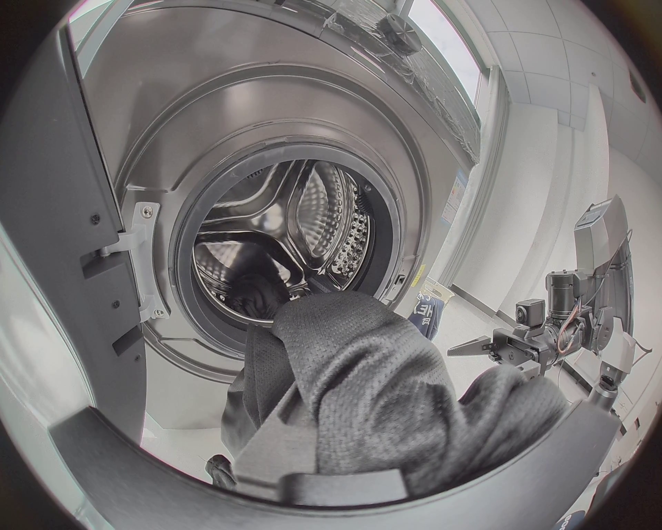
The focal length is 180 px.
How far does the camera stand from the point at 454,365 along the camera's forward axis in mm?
832

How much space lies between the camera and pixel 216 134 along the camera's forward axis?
115 mm

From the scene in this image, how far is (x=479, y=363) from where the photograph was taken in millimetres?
884

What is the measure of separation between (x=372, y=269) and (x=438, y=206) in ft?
0.551

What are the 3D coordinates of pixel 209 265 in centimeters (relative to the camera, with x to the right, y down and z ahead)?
(-31.4, 0.3, 40.9)

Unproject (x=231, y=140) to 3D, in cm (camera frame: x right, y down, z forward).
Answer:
(-8.7, -10.7, 12.4)

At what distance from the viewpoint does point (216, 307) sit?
24.5cm

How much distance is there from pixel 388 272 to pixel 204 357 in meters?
0.320

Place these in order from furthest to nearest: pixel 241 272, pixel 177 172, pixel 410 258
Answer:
pixel 241 272, pixel 410 258, pixel 177 172

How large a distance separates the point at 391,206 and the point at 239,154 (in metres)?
0.195

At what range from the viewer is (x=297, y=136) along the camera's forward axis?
0.147m

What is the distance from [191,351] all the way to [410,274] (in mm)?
395

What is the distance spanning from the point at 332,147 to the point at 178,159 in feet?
0.479

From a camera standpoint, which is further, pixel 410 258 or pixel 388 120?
pixel 410 258

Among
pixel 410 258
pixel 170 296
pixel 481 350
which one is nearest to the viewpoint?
pixel 170 296

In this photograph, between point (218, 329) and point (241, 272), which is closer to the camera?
point (218, 329)

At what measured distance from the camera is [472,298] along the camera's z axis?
176.8 centimetres

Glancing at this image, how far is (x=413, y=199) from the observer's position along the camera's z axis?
25.4cm

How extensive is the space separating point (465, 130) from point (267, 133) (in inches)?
13.26

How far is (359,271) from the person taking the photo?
0.361 metres

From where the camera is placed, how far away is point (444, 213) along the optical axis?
1.012 ft

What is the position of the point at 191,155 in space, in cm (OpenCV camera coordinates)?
(-11.9, -9.2, 11.3)

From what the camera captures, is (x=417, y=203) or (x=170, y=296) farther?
(x=417, y=203)
